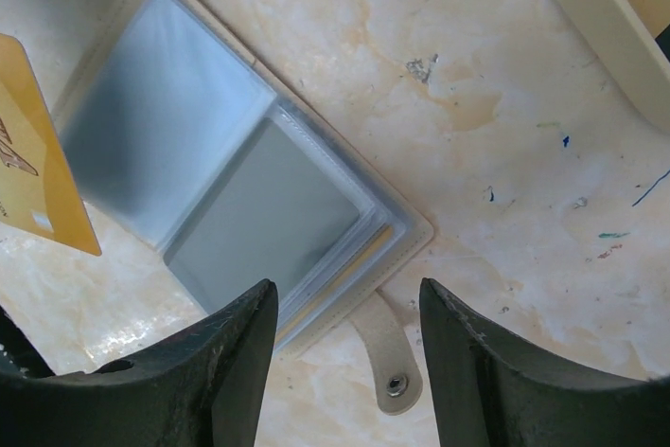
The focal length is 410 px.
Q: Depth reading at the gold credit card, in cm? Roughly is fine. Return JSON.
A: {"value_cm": 14}
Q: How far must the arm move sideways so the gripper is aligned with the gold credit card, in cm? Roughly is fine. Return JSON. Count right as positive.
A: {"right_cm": -12}
